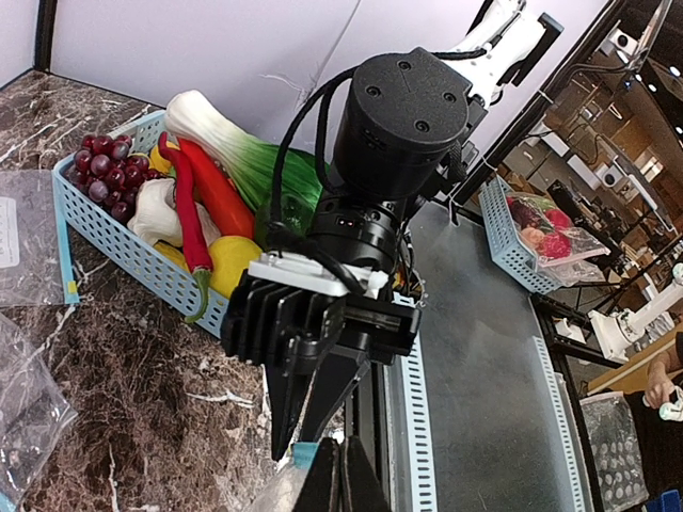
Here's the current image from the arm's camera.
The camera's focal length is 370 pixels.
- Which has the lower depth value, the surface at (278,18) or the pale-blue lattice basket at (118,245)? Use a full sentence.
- When the surface at (278,18) and the pale-blue lattice basket at (118,245) are compared by distance to the camera, the closer is the pale-blue lattice basket at (118,245).
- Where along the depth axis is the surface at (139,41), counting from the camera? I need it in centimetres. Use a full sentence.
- The distance from the camera to the surface at (139,41) is 56.4 cm.
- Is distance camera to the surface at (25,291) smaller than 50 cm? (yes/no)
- yes
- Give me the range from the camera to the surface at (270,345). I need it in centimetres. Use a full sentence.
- The surface at (270,345) sits 11.0 cm from the camera.
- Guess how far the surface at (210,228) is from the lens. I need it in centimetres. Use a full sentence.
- The scene depth at the surface at (210,228) is 40.4 cm.
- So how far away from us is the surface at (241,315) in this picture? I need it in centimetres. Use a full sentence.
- As far as I can tell, the surface at (241,315) is 11.3 cm from the camera.
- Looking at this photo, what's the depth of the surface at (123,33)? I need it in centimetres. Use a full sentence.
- The surface at (123,33) has a depth from the camera of 54.8 cm.
